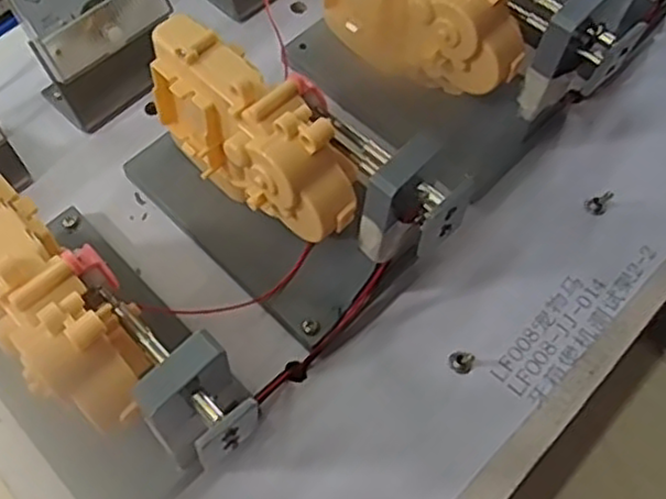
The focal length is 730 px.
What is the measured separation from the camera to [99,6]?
313 millimetres

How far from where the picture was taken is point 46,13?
0.300 m

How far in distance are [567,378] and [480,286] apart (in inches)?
1.86

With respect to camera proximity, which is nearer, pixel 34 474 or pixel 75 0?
pixel 34 474

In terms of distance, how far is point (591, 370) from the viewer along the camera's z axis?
29.9 centimetres

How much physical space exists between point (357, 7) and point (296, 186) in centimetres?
12.4

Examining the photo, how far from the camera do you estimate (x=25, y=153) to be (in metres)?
0.330

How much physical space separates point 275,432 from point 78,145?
0.163 m

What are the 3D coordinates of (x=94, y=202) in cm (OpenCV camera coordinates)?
(-10.8, -2.1, 31.9)

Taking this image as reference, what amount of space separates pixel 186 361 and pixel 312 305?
3.51 inches

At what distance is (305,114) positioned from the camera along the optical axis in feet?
0.810

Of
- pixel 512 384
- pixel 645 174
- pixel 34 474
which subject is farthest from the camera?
pixel 645 174

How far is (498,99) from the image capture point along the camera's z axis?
336 mm

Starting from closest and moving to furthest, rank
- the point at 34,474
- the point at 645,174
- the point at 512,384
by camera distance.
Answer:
1. the point at 34,474
2. the point at 512,384
3. the point at 645,174

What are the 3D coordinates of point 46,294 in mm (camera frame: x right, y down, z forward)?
(-87, 13, 215)

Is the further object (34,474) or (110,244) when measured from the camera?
(110,244)

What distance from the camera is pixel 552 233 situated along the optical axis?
32.6 cm

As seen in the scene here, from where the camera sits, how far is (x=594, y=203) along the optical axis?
0.328 meters

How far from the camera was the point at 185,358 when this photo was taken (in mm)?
214

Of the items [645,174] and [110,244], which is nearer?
[110,244]

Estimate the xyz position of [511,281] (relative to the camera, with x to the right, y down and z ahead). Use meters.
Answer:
(0.073, 0.013, 0.313)

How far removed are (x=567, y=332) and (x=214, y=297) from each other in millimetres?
143

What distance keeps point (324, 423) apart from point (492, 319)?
0.080 meters
